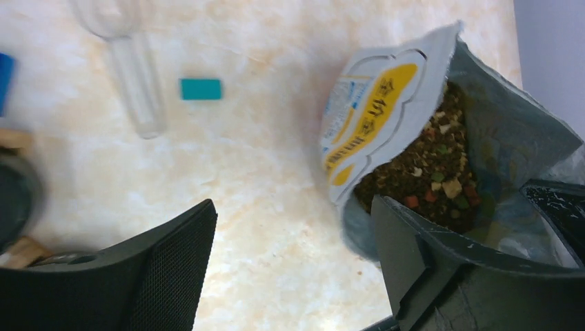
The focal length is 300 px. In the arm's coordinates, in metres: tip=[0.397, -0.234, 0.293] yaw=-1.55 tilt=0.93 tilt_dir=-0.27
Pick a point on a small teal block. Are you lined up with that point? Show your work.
Small teal block: pixel (201, 89)
Spot straight below the gripper: (225, 180)
Gap right in the image ≈ -0.035 m
Gap up in the image ≈ 0.117 m
Image right, in the arm's axes = (cos(yaw), sin(yaw)) = (cos(-1.55), sin(-1.55)) = (0.021, -1.000)
Image up, in the arm's axes = (-sin(yaw), cos(yaw)) = (1.000, 0.021)
Move = gap right × image right + gap up × image up = -0.035 × (0.021, -1.000) + 0.117 × (1.000, 0.021) = (0.116, 0.037) m
Goal = tip + move = (0.397, -0.234) + (0.116, 0.037) = (0.513, -0.197) m
Distance to move = √(0.116² + 0.037²) = 0.122 m
Lined up (within 0.02 m)? 0.122 ≥ 0.02, so no
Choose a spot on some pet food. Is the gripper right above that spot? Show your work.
Pet food: pixel (432, 172)
Spot straight below the gripper: (225, 180)
Gap right in the image ≈ 0.220 m
Gap up in the image ≈ 0.013 m
Image right, in the arm's axes = (cos(yaw), sin(yaw)) = (cos(-1.55), sin(-1.55)) = (0.021, -1.000)
Image up, in the arm's axes = (-sin(yaw), cos(yaw)) = (1.000, 0.021)
Move = gap right × image right + gap up × image up = 0.220 × (0.021, -1.000) + 0.013 × (1.000, 0.021) = (0.018, -0.220) m
Goal = tip + move = (0.397, -0.234) + (0.018, -0.220) = (0.415, -0.454) m
Distance to move = √(0.018² + (-0.220)²) = 0.221 m
Lined up (within 0.02 m)? 0.221 ≥ 0.02, so no
